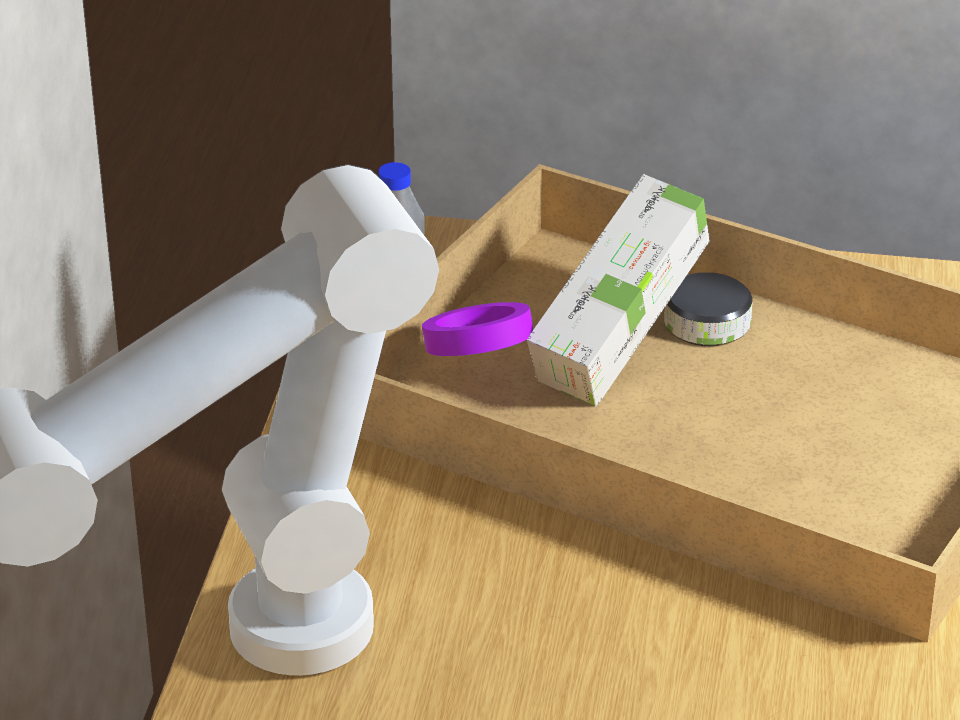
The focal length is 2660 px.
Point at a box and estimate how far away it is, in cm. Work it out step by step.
Pixel: (619, 290)
Edges: (552, 386), (685, 191)
Apparent size = √((685 - 552)² + (386 - 191)²) = 236 px
Actual size ≈ 22.8 cm
Depth = focal length × actual size / apparent size = 2660 × 22.8 / 236 = 257.0 cm
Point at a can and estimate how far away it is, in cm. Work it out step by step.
Pixel: (709, 309)
Edges: (664, 309), (751, 309)
Apparent size = 751 - 664 = 87 px
Actual size ≈ 8.4 cm
Depth = focal length × actual size / apparent size = 2660 × 8.4 / 87 = 256.8 cm
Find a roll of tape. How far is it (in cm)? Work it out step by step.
Pixel: (477, 329)
Edges: (424, 338), (531, 320)
Apparent size = √((531 - 424)² + (338 - 320)²) = 109 px
Actual size ≈ 10.0 cm
Depth = focal length × actual size / apparent size = 2660 × 10.0 / 109 = 244.0 cm
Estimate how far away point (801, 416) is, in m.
2.480
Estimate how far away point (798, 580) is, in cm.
226.6
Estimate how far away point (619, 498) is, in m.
2.327
